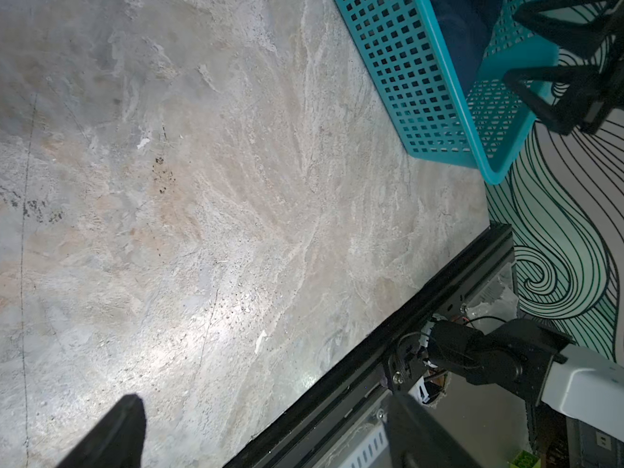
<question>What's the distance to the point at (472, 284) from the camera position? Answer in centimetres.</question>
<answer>About 57.5 cm</answer>
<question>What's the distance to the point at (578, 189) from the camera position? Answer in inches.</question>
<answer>About 22.8 in</answer>
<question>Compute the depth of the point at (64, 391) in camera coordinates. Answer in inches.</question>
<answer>About 8.1 in</answer>
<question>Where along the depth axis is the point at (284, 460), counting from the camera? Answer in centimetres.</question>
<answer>About 34.0 cm</answer>
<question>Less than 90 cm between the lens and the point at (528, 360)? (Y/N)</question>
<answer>Y</answer>
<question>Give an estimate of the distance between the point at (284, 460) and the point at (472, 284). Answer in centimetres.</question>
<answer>About 40.2 cm</answer>
